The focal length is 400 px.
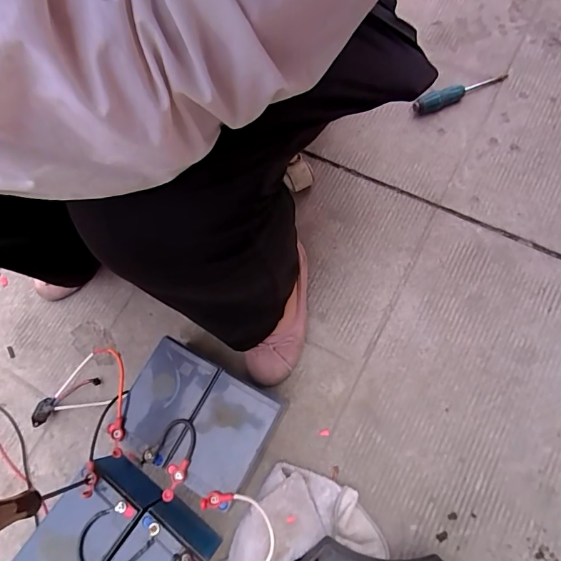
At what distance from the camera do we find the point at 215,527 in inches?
22.81

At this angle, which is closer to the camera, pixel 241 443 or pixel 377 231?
pixel 241 443

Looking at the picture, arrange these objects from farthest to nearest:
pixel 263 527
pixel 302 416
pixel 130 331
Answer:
pixel 130 331
pixel 302 416
pixel 263 527

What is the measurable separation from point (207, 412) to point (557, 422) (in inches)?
19.93

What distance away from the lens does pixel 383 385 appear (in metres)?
0.616

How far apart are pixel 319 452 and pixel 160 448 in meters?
0.230

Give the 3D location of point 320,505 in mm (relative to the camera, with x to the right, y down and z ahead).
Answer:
(56, 311, 554)

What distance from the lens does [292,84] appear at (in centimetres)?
18.6

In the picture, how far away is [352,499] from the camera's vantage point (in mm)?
556

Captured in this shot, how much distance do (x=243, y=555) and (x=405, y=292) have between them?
1.440 ft

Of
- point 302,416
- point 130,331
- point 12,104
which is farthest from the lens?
point 130,331

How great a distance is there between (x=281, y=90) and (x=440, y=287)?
0.536m

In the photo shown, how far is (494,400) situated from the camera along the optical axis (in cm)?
59.6

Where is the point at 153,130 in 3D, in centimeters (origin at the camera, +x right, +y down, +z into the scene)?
(-5.3, -6.2, 16.7)

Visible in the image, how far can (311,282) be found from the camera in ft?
2.189

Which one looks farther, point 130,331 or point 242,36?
point 130,331

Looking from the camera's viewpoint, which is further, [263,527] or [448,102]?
[448,102]

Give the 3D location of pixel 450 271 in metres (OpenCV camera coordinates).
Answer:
(0.274, -0.014, 0.647)

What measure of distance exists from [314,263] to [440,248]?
20.7cm

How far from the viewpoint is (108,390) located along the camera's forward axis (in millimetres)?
652

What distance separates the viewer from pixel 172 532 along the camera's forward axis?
505 millimetres

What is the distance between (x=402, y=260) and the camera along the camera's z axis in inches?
25.93

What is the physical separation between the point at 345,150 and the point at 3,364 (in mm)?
700
